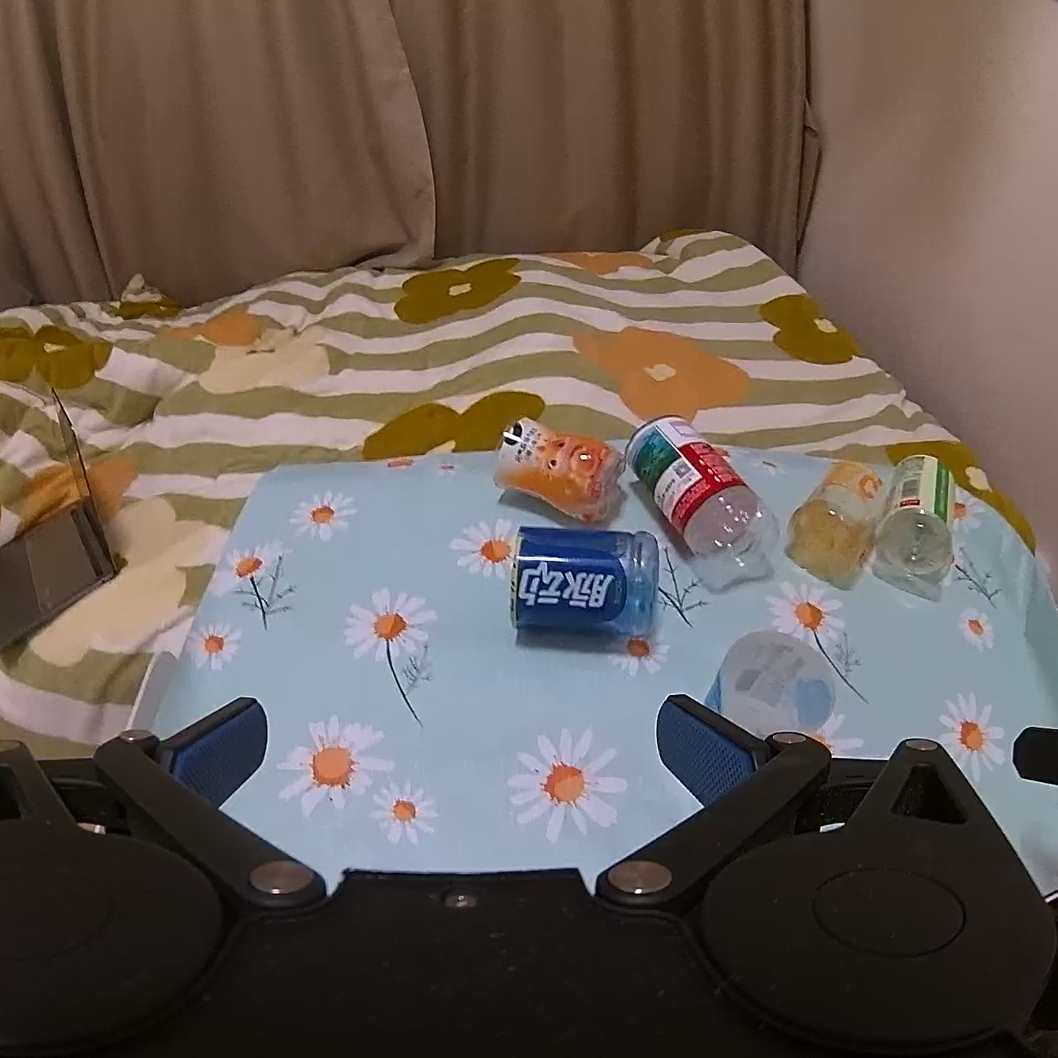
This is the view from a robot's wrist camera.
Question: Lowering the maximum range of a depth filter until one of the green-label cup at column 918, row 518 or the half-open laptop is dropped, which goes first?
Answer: the half-open laptop

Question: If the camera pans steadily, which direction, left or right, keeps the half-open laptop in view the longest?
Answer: left

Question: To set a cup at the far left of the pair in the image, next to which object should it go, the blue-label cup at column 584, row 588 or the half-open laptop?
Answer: the half-open laptop

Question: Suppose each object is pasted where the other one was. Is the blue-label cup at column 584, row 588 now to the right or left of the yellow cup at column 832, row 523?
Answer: right

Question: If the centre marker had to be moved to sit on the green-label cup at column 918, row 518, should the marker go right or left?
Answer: right

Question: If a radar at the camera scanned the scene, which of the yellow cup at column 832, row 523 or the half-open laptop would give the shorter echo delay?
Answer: the yellow cup

